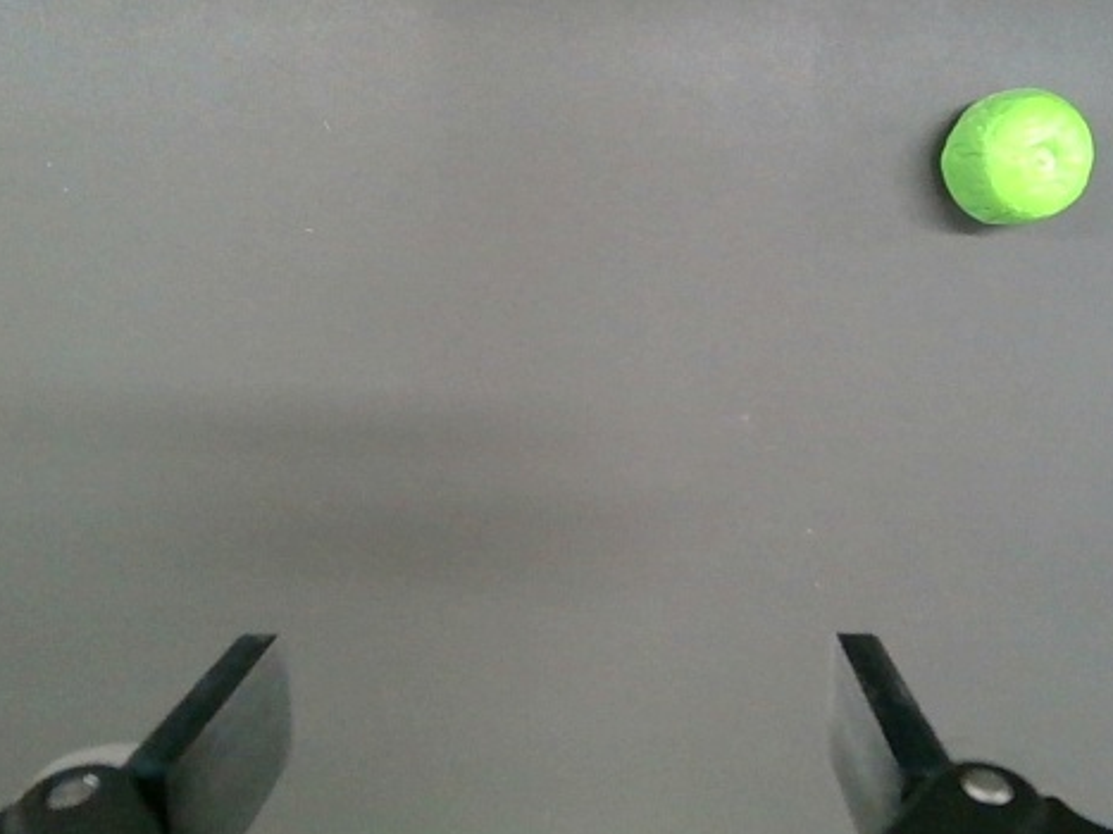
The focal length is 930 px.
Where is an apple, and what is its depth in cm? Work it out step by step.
Position in the image: (1018, 156)
Endpoints: (1017, 89), (1017, 225)
Span in the image = 225 - 89 = 136 px
True span ≈ 7.1 cm
Distance from the camera = focal length * true span / span in the image = 930 * 7.1 / 136 = 48.6 cm
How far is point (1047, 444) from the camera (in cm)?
57.2
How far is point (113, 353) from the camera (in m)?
0.570
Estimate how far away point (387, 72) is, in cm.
53.8
